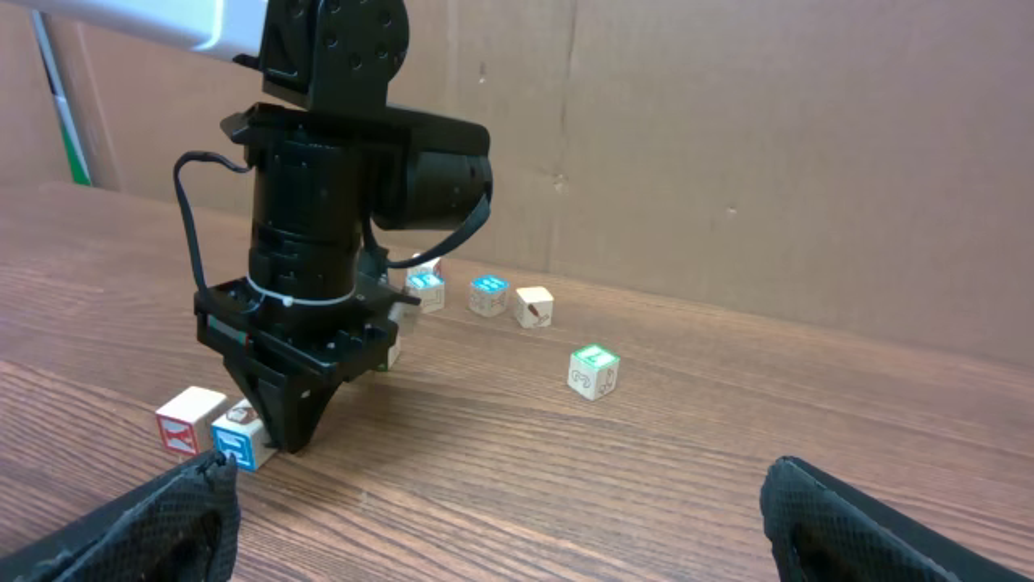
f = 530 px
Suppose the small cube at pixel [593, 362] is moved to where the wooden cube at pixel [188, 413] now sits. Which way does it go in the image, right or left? left
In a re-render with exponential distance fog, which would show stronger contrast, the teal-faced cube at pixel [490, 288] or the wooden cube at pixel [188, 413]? the wooden cube
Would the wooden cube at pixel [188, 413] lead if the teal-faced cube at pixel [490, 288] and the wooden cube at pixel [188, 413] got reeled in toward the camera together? yes
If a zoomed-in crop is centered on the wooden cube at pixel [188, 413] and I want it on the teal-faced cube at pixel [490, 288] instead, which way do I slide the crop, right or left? right
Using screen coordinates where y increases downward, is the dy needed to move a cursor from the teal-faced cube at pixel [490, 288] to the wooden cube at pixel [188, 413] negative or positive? positive
